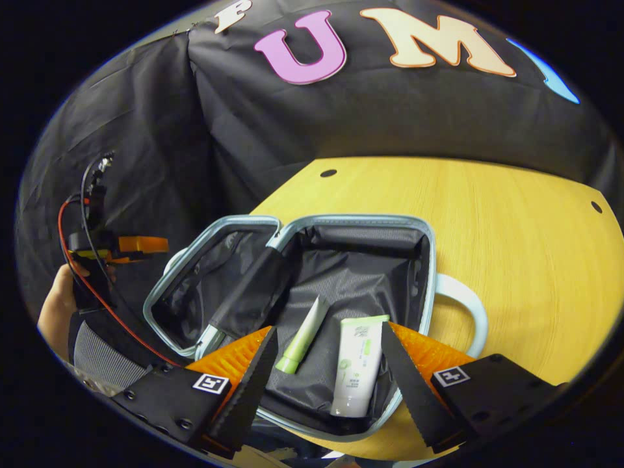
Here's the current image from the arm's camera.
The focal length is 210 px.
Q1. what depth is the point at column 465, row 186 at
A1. 38.8 centimeters.

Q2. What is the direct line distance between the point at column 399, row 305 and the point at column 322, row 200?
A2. 37.5 centimeters.

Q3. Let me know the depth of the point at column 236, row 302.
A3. 24.3 centimeters.

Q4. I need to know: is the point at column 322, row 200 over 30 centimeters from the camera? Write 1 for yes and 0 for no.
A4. 1

